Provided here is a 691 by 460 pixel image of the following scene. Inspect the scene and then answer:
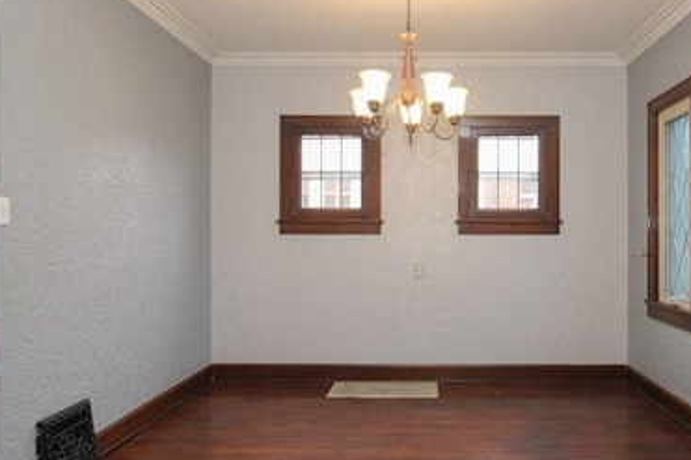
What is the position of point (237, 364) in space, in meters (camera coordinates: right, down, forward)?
(-0.87, 1.13, 4.75)

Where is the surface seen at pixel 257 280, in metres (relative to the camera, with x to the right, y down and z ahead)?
(-0.70, 0.43, 4.75)

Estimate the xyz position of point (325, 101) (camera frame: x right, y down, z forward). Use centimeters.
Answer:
(-14, -106, 471)

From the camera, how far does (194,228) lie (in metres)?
4.48

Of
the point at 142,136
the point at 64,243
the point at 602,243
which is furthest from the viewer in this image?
the point at 602,243

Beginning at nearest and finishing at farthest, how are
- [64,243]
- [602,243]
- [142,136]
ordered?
[64,243] < [142,136] < [602,243]

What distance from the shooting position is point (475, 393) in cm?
409

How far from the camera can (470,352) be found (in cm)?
448

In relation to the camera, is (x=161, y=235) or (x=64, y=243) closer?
(x=64, y=243)

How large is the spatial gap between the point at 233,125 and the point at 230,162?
312 millimetres

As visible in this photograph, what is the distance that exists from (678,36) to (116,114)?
3511mm

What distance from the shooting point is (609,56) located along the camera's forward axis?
14.2 ft

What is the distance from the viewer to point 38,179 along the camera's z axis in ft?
8.94

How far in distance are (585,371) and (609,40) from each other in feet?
8.64

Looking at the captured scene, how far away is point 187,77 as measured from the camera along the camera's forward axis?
4356 millimetres

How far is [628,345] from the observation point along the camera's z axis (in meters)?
4.26

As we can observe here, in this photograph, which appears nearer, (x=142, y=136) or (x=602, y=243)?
(x=142, y=136)

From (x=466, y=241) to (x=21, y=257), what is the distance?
305 cm

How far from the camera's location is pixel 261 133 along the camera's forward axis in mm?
4781

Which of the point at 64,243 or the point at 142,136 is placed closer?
the point at 64,243

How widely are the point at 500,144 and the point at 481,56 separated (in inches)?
28.4

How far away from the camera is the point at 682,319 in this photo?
329cm

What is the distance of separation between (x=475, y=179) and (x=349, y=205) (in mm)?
1082
